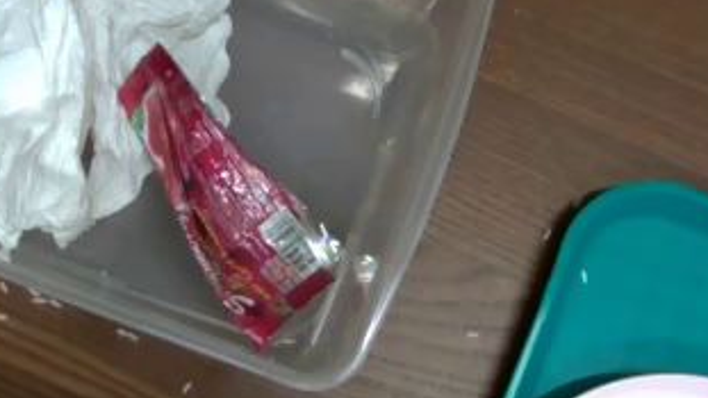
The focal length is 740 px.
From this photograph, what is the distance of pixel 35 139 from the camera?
33.2 centimetres

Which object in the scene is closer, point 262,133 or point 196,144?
point 196,144

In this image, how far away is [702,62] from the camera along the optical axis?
41.5 centimetres

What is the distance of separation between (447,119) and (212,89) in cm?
12.9

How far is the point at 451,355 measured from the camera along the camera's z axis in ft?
1.190

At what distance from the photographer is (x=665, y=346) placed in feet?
1.230

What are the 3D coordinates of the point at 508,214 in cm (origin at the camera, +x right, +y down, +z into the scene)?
(7.6, 0.8, 38.3)

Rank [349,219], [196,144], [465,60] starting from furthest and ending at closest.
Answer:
[349,219] > [196,144] > [465,60]

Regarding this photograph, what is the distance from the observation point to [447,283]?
371 millimetres

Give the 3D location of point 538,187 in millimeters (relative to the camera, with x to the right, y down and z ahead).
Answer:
(92, -5, 388)

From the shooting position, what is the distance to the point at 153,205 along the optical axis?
0.353 meters

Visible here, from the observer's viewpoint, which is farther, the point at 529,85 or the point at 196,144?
the point at 529,85

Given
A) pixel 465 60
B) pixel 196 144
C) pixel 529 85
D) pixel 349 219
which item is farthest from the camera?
pixel 529 85

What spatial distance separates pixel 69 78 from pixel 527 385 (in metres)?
0.261

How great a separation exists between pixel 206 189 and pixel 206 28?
0.084 metres

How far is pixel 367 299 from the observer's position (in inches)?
13.27

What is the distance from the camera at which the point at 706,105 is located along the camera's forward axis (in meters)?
0.410

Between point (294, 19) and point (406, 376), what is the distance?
0.623ft

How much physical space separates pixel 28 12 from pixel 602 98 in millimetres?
292

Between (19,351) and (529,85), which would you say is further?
(529,85)

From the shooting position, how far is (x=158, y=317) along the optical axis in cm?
34.2

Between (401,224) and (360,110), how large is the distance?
11.6 cm

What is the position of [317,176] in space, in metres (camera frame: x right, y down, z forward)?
(-0.019, -0.011, 0.371)
